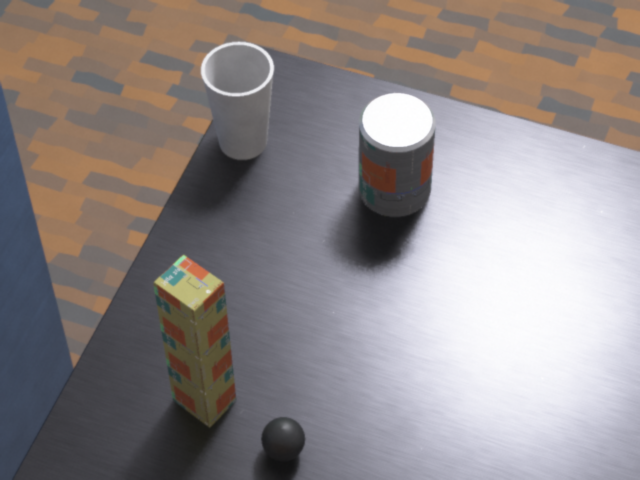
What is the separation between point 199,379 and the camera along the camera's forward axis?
1446 millimetres

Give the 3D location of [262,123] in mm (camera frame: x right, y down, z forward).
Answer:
(-58, -118, 1658)

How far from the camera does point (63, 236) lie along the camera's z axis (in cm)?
276.4

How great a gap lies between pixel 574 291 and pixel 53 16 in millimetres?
1717

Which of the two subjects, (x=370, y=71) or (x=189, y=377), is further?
(x=370, y=71)

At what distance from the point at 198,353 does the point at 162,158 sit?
1.483m

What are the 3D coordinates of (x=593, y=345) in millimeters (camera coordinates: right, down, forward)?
(259, 100, 1556)

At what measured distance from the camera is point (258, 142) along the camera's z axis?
66.14 inches

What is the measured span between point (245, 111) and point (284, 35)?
4.689 ft

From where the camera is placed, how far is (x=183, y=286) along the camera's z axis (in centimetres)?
136.8

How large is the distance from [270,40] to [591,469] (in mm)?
1683

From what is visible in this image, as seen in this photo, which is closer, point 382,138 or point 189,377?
point 189,377

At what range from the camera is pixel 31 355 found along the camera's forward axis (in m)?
2.413

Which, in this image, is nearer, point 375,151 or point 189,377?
point 189,377

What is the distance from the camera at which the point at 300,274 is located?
160.9 cm

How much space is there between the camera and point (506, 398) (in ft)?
4.996

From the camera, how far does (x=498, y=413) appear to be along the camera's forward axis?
1.513 metres
